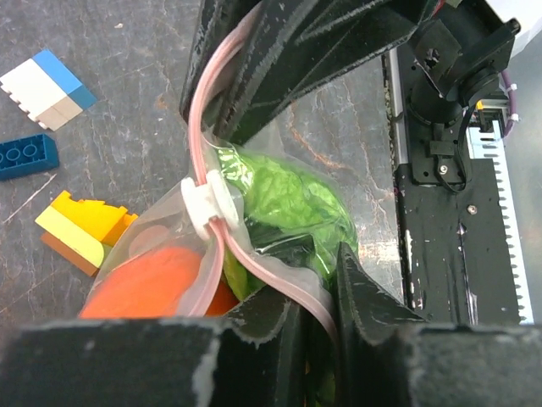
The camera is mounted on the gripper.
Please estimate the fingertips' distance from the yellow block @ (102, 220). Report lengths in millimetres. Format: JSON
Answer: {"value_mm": 292}
